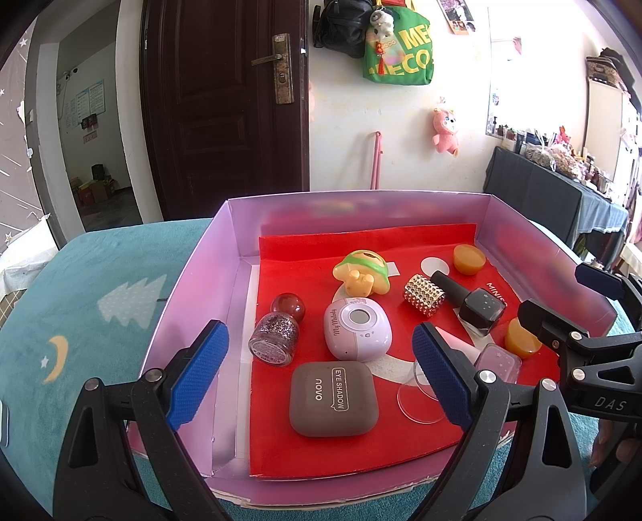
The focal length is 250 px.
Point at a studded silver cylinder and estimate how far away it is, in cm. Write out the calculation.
Location: (423, 296)
Edge pixels: (413, 307), (432, 283)
Size in the image = √((432 - 413)² + (307 - 283)²) = 31 px
Actual size ≈ 2.4 cm
Depth = focal length × actual size / size in the image = 250 × 2.4 / 31 = 19.4 cm
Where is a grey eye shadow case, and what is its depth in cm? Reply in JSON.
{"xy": [334, 400], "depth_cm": 11.2}
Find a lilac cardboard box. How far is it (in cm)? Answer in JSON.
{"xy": [192, 280], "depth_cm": 13.7}
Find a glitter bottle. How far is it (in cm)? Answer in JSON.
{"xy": [274, 338], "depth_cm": 14.4}
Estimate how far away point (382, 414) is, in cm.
12.1
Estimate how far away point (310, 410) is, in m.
0.108
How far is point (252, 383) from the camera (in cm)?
14.0
